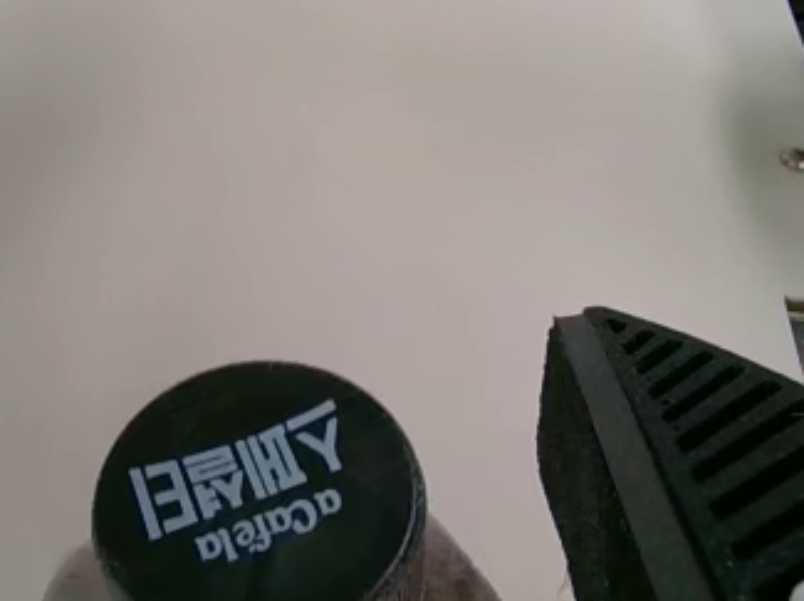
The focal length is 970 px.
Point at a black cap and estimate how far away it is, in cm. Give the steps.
Position in the image: (260, 510)
Endpoints: (95, 531), (421, 531)
Span in pixels = 421 - 95 = 326 px
True span ≈ 3.7 cm
Depth = focal length * true span / span in pixels = 970 * 3.7 / 326 = 11.0 cm
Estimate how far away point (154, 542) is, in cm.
10.7
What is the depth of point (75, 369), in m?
0.328
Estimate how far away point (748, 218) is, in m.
0.377
